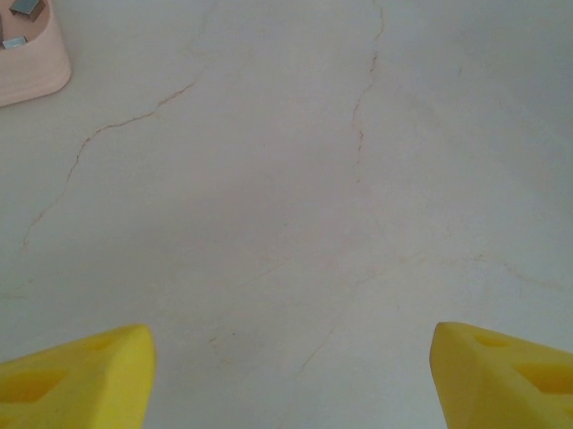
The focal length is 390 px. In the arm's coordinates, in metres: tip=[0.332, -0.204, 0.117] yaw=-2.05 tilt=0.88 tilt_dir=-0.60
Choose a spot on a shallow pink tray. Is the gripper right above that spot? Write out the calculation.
Shallow pink tray: pixel (33, 70)
Spot straight below the gripper: (263, 357)
Gap right in the image ≈ -0.124 m
Gap up in the image ≈ 0.135 m
Image right, in the arm's axes = (cos(yaw), sin(yaw)) = (cos(-2.05), sin(-2.05)) = (-0.461, -0.887)
Image up, in the arm's axes = (-sin(yaw), cos(yaw)) = (0.887, -0.461)
Move = gap right × image right + gap up × image up = -0.124 × (-0.461, -0.887) + 0.135 × (0.887, -0.461) = (0.177, 0.048) m
Target = tip + move = (0.332, -0.204) + (0.177, 0.048) = (0.509, -0.156) m
Length of the move = √(0.177² + 0.048²) = 0.183 m
Lined up (within 0.02 m)? 0.183 ≥ 0.02, so no
